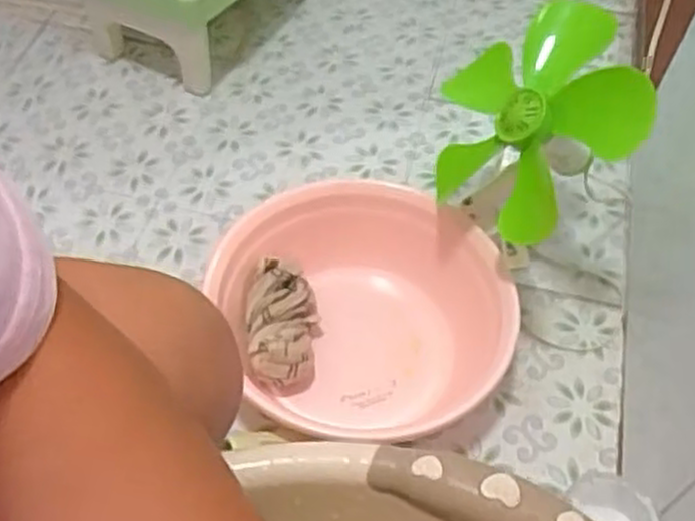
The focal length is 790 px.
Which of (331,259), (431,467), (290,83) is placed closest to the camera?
(431,467)

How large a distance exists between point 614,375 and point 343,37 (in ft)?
2.210

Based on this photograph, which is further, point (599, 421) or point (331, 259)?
point (331, 259)

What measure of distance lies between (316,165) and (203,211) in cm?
16.6

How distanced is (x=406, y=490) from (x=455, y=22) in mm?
1068

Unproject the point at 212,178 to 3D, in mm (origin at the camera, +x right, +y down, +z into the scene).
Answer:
(-183, -111, 1074)

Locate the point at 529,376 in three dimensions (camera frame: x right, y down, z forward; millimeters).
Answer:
(206, 131, 898)

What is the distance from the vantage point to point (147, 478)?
275 mm

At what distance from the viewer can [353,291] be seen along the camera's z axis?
3.147ft

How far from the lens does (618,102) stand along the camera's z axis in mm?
715

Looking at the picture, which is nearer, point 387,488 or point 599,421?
point 387,488

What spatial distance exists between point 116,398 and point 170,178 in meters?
0.818

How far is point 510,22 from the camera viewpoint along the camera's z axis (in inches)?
50.85

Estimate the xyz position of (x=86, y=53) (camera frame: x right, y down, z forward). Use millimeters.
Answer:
(-409, -324, 1243)

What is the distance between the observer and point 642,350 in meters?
0.926

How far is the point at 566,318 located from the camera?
3.079 feet

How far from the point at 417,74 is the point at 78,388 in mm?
1003

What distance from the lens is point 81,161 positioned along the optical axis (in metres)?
1.099

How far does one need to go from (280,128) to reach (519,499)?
0.860m

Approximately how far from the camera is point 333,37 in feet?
4.095

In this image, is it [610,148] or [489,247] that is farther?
[489,247]

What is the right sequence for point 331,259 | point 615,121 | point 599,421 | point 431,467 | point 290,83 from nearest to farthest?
point 431,467 → point 615,121 → point 599,421 → point 331,259 → point 290,83

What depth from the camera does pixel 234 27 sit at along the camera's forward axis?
4.438 feet
